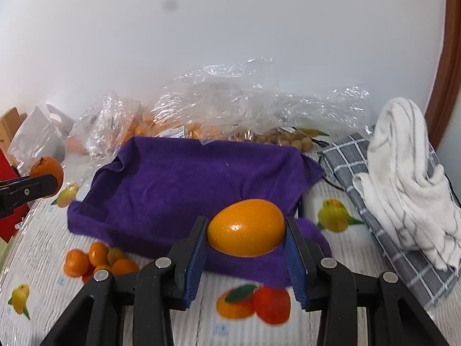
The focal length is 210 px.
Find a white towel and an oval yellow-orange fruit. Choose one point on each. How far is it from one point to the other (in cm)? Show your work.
White towel: pixel (411, 189), depth ≈ 22.1 cm
Oval yellow-orange fruit: pixel (246, 227), depth ≈ 10.0 cm
Difference across the image ≈ 22.2 cm
Depth difference = 22.1 - 10.0 = 12.1 cm
Distance = √(difference across the image² + depth difference²) = √(22.2² + 12.1²) = 25.3 cm
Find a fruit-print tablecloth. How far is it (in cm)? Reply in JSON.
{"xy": [287, 342], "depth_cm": 16.8}
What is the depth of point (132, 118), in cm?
39.8
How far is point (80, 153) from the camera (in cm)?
40.8
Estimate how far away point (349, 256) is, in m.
0.24
